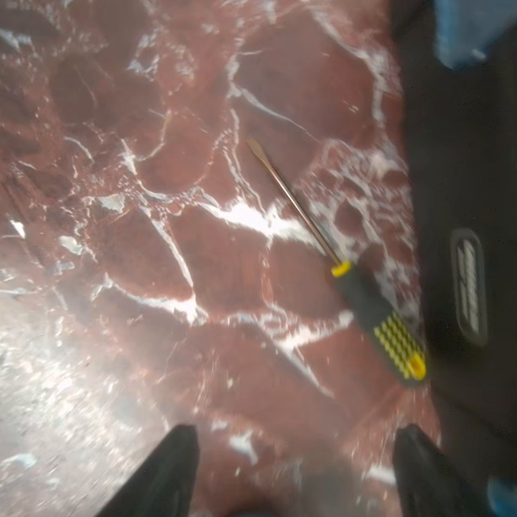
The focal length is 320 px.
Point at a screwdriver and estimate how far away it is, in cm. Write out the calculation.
Location: (400, 349)
Opposite edges: (254, 139), (422, 382)
Size in pixels = sqrt((422 - 254)^2 + (382 - 139)^2) = 295 px
True size ≈ 18.5 cm
Distance = focal length * true size / size in pixels = 320 * 18.5 / 295 = 20.1 cm
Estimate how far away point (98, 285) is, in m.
0.183
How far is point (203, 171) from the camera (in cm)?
19.6
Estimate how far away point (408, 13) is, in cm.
20.0
